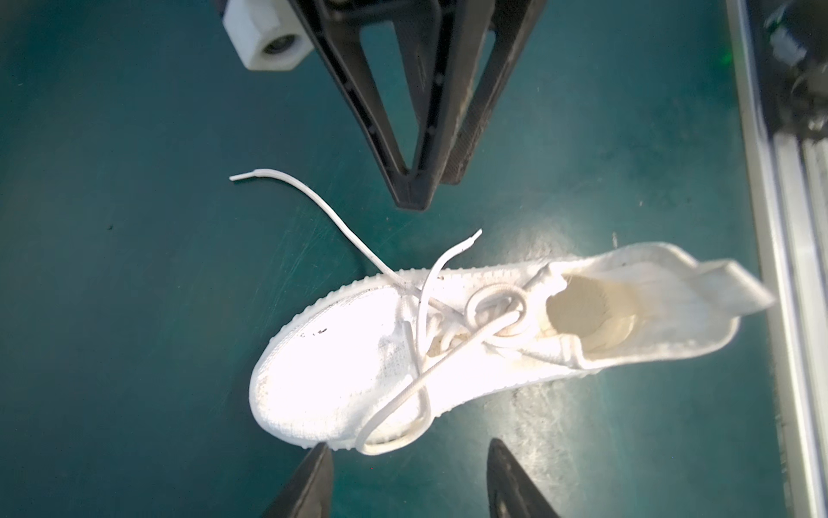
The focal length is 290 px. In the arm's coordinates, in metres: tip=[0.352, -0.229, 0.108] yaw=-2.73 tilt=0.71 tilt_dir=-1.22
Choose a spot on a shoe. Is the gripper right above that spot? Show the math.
Shoe: pixel (341, 358)
Going straight down, the gripper lands at: (398, 415)
Error right in the picture ≈ -0.032 m
Error up in the picture ≈ 0.028 m
Picture right, in the arm's axes = (cos(yaw), sin(yaw)) = (cos(-2.73), sin(-2.73)) = (-0.916, -0.400)
Picture up, in the arm's axes = (-sin(yaw), cos(yaw)) = (0.400, -0.916)
Move = error right × picture right + error up × picture up = -0.032 × (-0.916, -0.400) + 0.028 × (0.400, -0.916) = (0.041, -0.013) m
New position = tip + move = (0.352, -0.229) + (0.041, -0.013) = (0.393, -0.242) m
Length of the move = √(0.041² + (-0.013)²) = 0.043 m
Lined up (within 0.02 m)? 0.043 ≥ 0.02, so no
